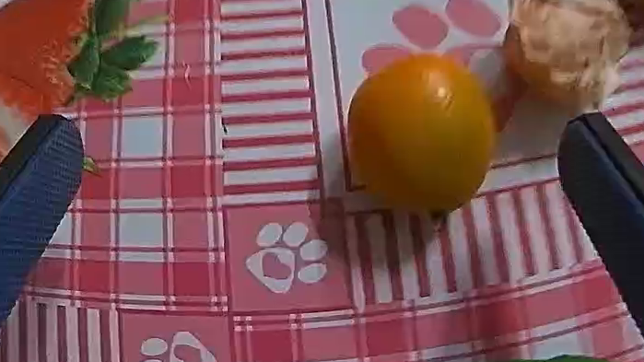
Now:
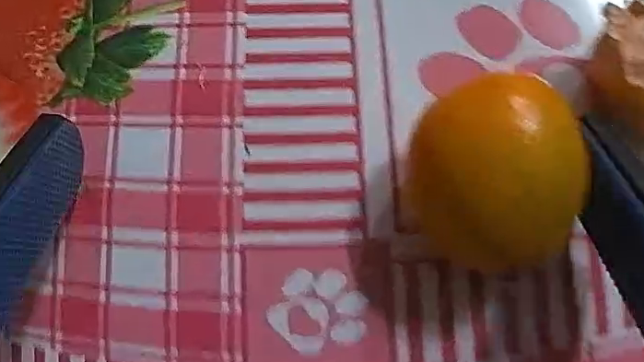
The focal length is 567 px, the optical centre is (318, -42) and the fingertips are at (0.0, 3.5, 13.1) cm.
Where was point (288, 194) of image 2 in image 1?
[259, 163]
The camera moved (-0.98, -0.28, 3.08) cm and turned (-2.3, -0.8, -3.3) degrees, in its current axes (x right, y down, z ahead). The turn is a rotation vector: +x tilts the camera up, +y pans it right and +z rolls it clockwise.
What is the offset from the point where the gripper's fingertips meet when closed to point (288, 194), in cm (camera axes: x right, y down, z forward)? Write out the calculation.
Match in image 1: (259, 163)
Lens distortion: significant, but it mostly cancels in the depth
With the camera's turn undone = (259, 163) rotated by (2.3, 0.8, 3.3) degrees = (257, 134)
Disparity in y = 134 - 194 = -60 px
Pixels from centre = 134 - (-42) = 176 px
Depth = (focal length · move down - pixels from centre · move ahead) / disparity = (567 · (-0.28) - 176 · 3.08) / (-60) = (-158.76 - 542.08) / (-60) = -700.84 / (-60) = 11.7 cm
Right of the camera ≈ -0.7 cm
Down from the camera ≈ 5.2 cm
From the fingertips = (right, down, depth) - fingertips = (-0.7, 5.2, 11.7) - (0.0, 3.5, 13.1) = (-0.7, 1.7, -1.4) cm
If I closed now, would that point be between the fingertips? maybe
